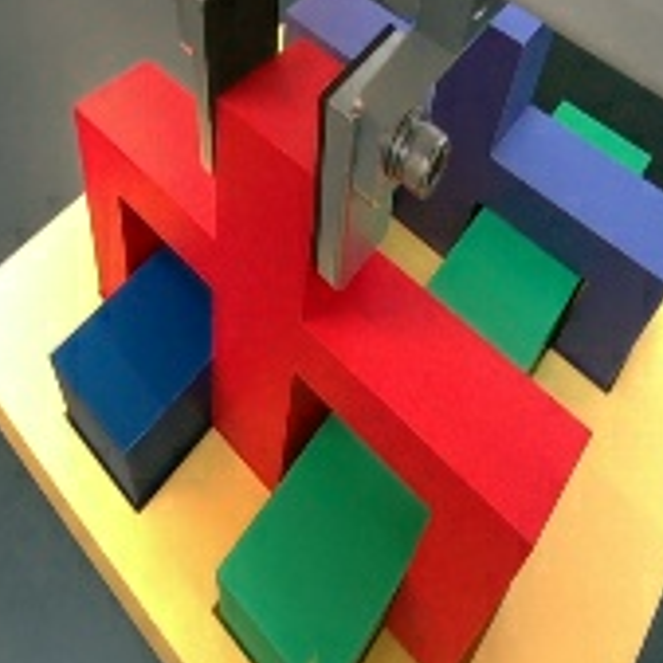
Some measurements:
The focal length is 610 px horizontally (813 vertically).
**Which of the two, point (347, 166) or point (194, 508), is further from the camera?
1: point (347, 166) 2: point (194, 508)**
2: point (194, 508)

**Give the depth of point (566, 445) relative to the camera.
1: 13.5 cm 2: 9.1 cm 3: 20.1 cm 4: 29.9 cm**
1: 13.5 cm

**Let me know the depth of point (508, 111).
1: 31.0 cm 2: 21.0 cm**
2: 21.0 cm

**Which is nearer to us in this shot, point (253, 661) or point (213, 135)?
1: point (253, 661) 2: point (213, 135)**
2: point (213, 135)

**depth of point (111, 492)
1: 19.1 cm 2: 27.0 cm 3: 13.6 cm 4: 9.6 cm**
1: 19.1 cm

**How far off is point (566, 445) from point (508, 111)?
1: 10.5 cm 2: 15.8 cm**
1: 10.5 cm

